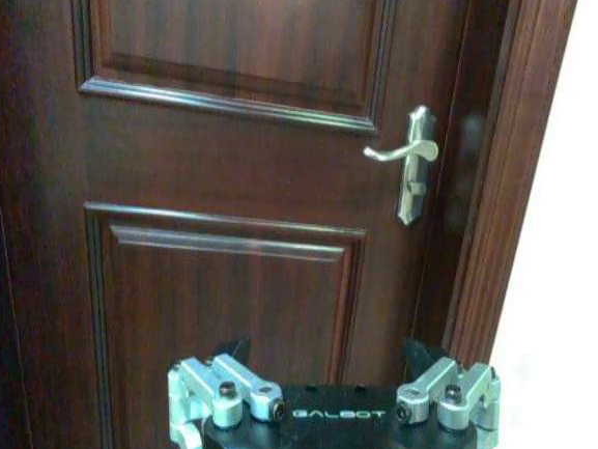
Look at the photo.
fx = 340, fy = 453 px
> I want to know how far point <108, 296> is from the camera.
0.554 m.
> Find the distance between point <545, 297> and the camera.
0.527 m.
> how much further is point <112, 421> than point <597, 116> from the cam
0.137 m.
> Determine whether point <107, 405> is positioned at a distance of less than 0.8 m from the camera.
Yes.
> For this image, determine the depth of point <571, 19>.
0.411 m.
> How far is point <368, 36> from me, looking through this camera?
0.508 m.
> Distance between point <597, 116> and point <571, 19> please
0.133 m.
